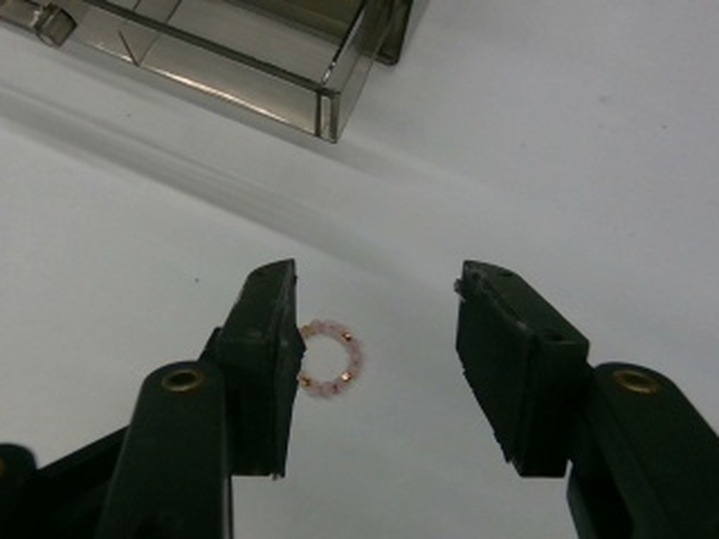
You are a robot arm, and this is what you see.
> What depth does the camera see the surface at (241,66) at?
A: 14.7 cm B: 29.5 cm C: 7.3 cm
A: 14.7 cm
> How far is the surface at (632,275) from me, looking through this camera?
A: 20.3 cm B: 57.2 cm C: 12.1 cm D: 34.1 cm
A: 20.3 cm
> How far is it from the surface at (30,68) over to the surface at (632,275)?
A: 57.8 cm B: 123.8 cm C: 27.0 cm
C: 27.0 cm
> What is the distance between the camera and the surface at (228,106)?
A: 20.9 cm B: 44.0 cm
A: 20.9 cm
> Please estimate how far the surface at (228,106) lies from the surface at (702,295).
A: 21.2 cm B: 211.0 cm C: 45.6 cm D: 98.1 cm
A: 21.2 cm
